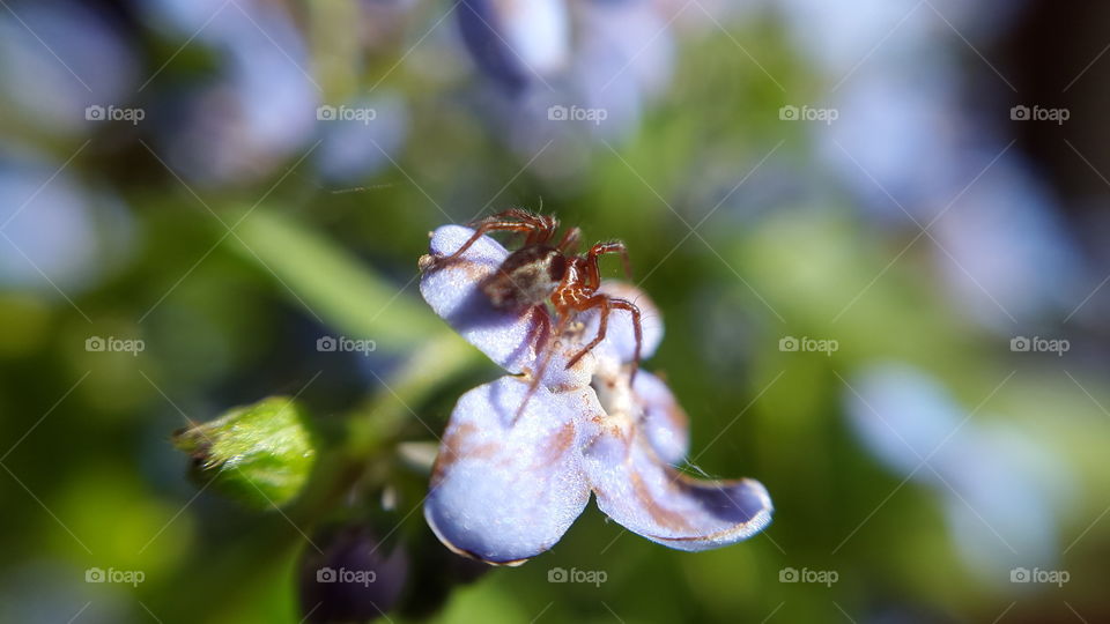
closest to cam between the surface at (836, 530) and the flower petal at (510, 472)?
The flower petal at (510, 472)
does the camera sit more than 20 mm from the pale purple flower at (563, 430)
Yep
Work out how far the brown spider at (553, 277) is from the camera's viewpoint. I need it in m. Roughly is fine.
0.04 m
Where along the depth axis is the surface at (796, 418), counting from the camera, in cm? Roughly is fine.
6 cm
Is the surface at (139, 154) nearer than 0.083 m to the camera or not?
Yep
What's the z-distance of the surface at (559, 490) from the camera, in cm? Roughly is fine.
4 cm
